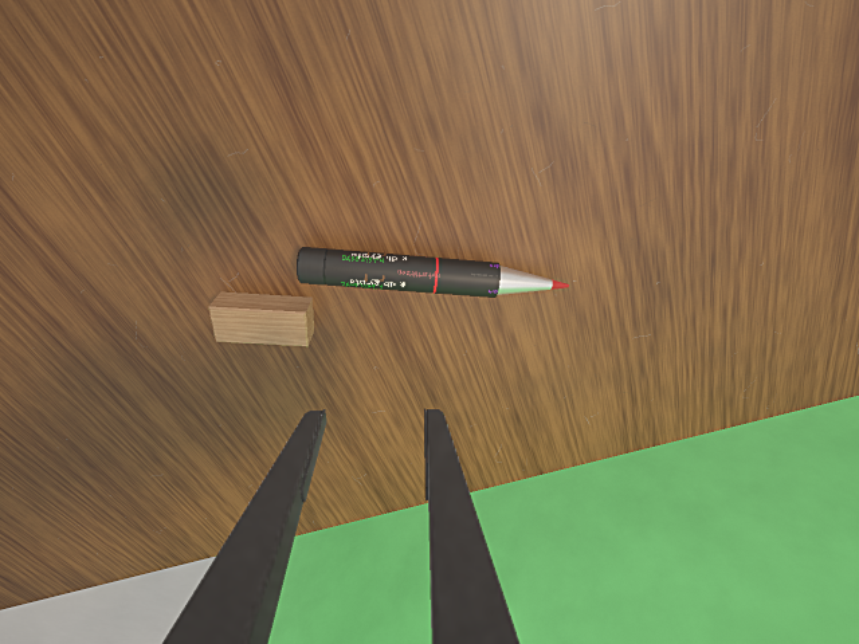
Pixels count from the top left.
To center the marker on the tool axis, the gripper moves 1.1 centimetres to the right and 0.3 centimetres up.
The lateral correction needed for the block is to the left.
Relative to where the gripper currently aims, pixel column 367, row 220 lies 1.2 centimetres to the left and 2.4 centimetres up.
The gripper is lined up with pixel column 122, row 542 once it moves 22.4 centimetres to the left and 23.3 centimetres down.
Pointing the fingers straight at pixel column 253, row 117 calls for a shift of 5.9 centimetres to the left and 7.1 centimetres up.
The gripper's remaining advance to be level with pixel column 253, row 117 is 11.3 centimetres.
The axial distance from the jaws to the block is 9.7 centimetres.
